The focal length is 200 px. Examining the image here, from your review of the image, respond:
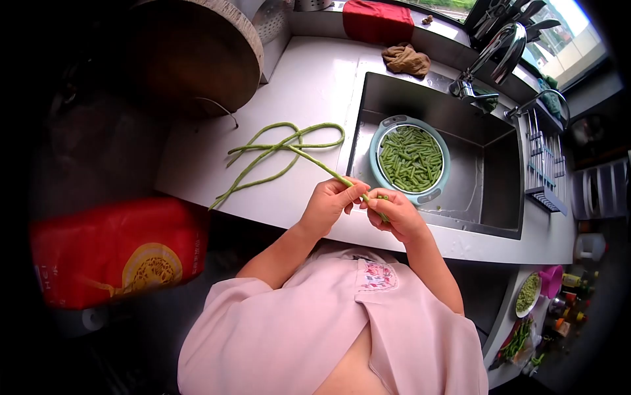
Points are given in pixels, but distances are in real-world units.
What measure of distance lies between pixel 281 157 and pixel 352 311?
35.0 centimetres

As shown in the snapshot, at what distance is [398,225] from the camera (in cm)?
31.1

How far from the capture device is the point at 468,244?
41.6cm

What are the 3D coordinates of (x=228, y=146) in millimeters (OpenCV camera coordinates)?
(-270, -125, 447)

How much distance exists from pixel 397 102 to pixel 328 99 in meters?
0.41

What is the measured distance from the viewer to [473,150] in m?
0.69

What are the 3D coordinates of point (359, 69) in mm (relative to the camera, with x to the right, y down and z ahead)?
(65, -346, 471)

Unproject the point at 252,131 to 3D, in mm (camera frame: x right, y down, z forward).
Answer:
(-206, -160, 451)

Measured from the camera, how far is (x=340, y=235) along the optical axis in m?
0.44

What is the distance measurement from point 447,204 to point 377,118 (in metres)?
0.49

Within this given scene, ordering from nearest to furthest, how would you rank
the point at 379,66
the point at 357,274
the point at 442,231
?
the point at 357,274 → the point at 442,231 → the point at 379,66

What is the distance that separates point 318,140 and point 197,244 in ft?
1.56

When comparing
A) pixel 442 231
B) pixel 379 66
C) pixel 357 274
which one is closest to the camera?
pixel 357 274

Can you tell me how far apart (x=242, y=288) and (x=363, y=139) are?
574 mm

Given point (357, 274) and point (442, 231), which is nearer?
point (357, 274)

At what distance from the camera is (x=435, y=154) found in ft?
1.88

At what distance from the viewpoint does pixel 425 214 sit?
43.2 centimetres

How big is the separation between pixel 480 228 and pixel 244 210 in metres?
0.59

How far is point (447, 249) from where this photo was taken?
418mm

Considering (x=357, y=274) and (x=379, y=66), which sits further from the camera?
(x=379, y=66)

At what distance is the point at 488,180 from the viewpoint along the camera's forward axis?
63.0 cm

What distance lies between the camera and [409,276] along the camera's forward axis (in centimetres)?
32.5
